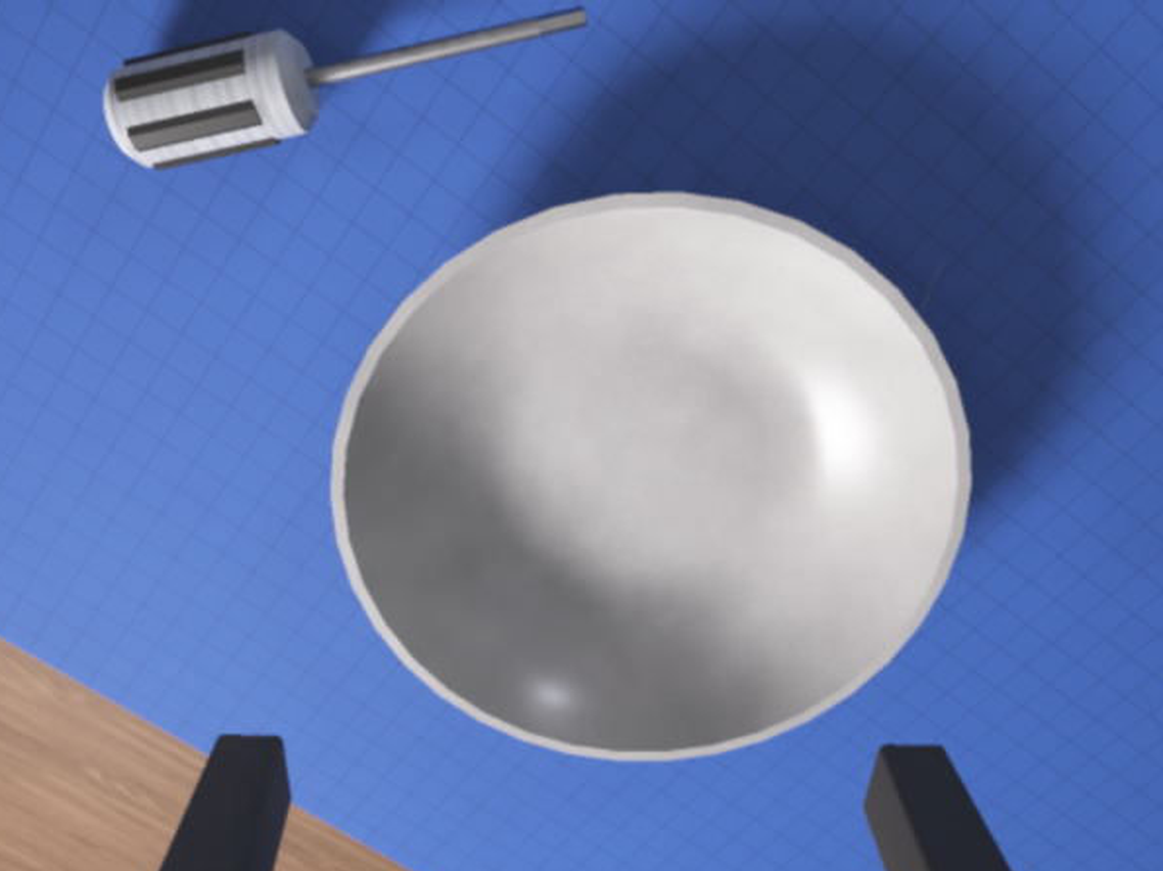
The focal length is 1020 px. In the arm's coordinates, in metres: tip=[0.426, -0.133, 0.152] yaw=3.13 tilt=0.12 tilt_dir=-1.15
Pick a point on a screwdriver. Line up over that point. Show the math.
Screwdriver: pixel (261, 89)
Where the gripper would land: (580, 431)
Gap right in the picture ≈ -0.071 m
Gap up in the picture ≈ 0.083 m
Picture right, in the arm's axes = (cos(yaw), sin(yaw)) = (cos(3.13), sin(3.13)) = (-1.000, 0.012)
Picture up, in the arm's axes = (-sin(yaw), cos(yaw)) = (-0.012, -1.000)
Move = gap right · picture right + gap up · picture up = -0.071 · (-1.000, 0.012) + 0.083 · (-0.012, -1.000) = (0.070, -0.084) m
Target = tip + move = (0.426, -0.133) + (0.070, -0.084) = (0.496, -0.217) m
Length of the move = √(0.070² + (-0.084)²) = 0.109 m
Lined up to begin with (within 0.02 m)? 0.109 ≥ 0.02, so no
